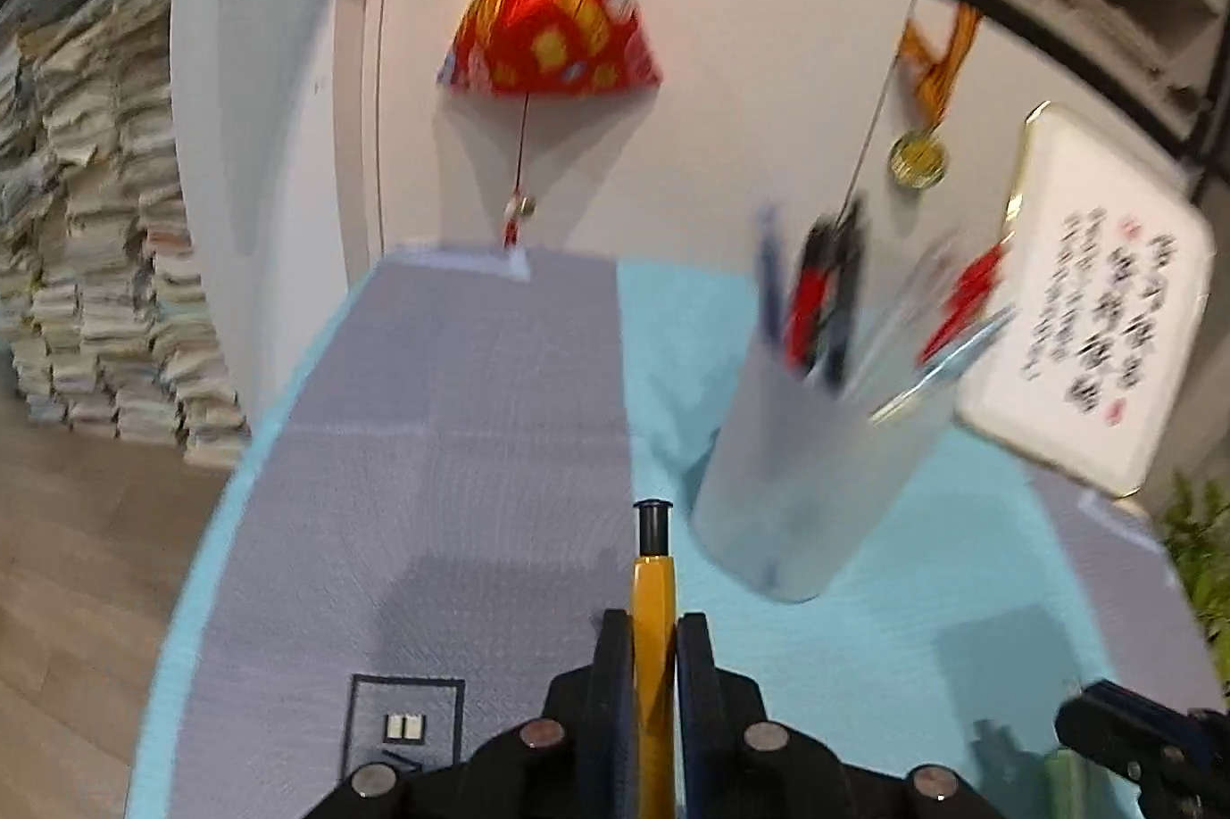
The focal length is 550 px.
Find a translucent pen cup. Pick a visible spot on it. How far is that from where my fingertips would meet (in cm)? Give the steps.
Where the fingertips would meet: pixel (660, 633), depth ≈ 13.1 cm
Translucent pen cup: pixel (800, 477), depth ≈ 16.7 cm
Ahead = object depth - fingertip depth = 16.7 - 13.1 = 3.6 cm
Right of the fingertips ≈ 4.3 cm
Down from the fingertips ≈ -3.9 cm
Distance = sqrt(ahead^2 + right^2 + down^2) = sqrt(3.6^2 + 4.3^2 + (-3.9)^2) = 6.8 cm
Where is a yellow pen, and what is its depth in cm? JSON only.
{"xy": [651, 607], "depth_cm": 12.0}
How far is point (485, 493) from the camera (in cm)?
21.5
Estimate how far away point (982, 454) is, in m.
0.30
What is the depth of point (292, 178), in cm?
40.2
